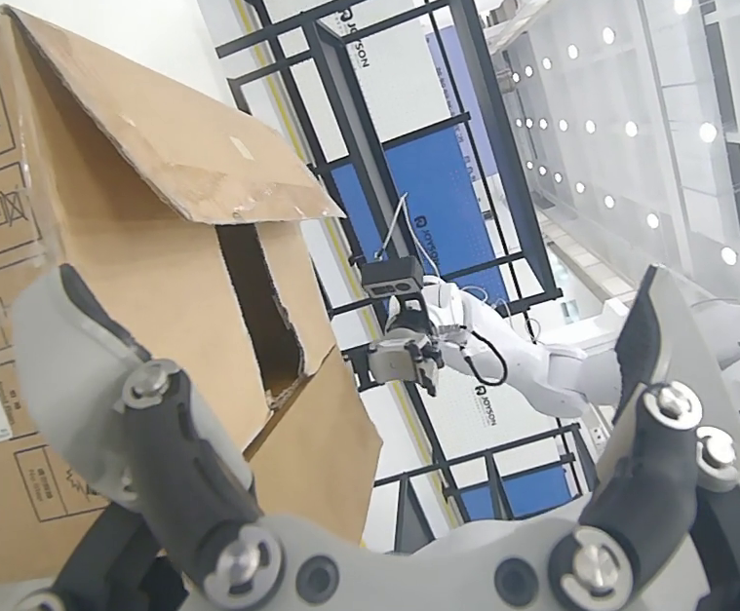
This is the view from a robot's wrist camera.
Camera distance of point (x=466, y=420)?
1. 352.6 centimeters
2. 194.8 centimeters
1.
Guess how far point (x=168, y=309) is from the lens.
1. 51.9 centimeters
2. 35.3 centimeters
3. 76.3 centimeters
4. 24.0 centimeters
4.
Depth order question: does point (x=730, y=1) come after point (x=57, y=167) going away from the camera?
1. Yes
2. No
1.
